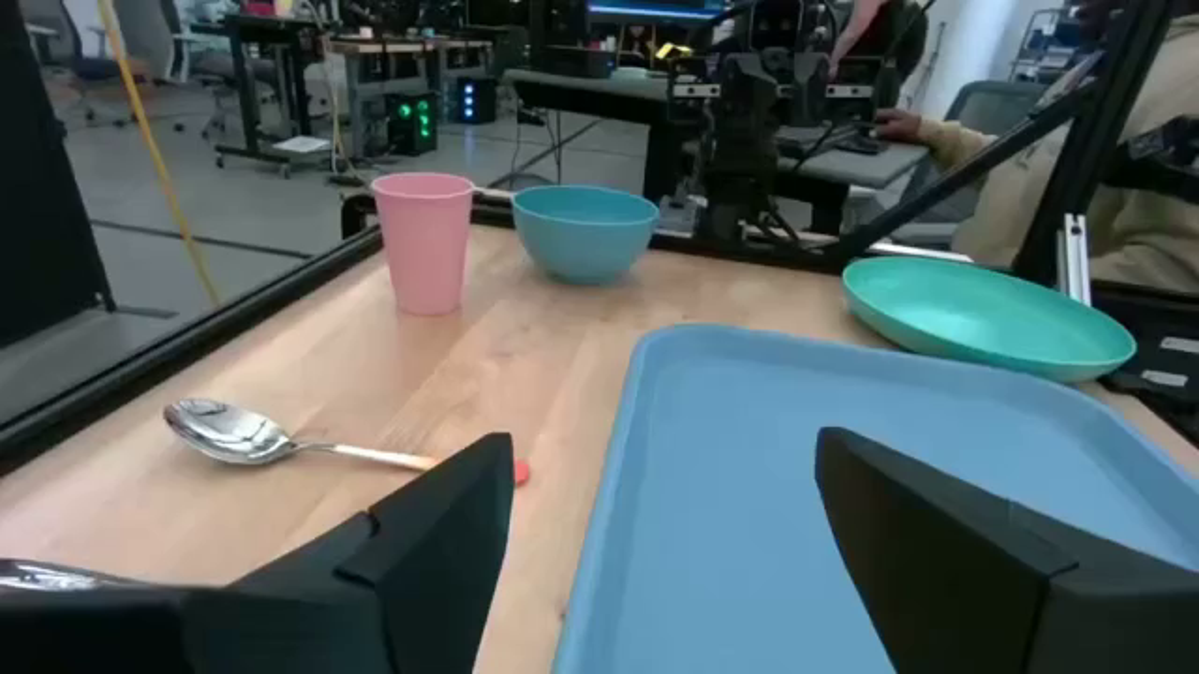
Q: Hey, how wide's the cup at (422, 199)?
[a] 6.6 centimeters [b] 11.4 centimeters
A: [a]
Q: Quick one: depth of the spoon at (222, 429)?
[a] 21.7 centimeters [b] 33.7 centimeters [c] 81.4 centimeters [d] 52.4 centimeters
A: [b]
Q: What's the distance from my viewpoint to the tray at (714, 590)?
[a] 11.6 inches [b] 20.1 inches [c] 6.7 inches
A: [a]
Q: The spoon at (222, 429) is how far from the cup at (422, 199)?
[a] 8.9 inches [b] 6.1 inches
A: [a]
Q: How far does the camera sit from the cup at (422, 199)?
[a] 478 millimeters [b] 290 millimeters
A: [a]
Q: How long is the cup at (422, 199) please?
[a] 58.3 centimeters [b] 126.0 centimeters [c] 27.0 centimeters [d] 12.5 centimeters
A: [d]
